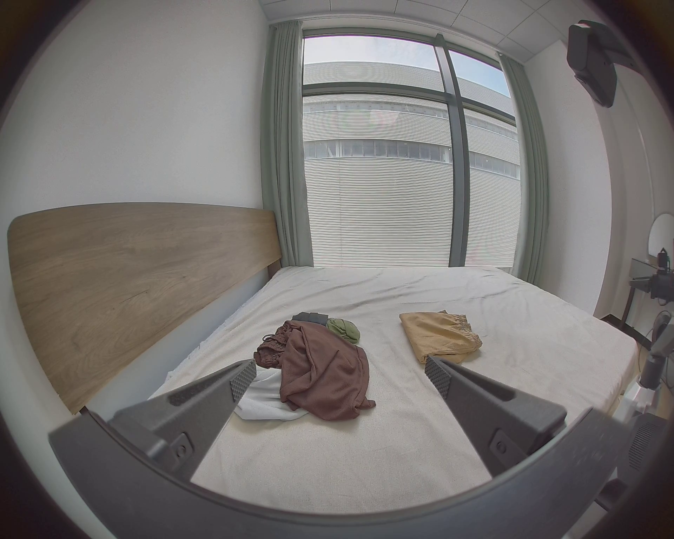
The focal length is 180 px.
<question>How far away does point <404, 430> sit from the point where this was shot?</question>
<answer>Approximately 279 millimeters.</answer>
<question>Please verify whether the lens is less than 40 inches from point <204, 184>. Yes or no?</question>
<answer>Yes.</answer>
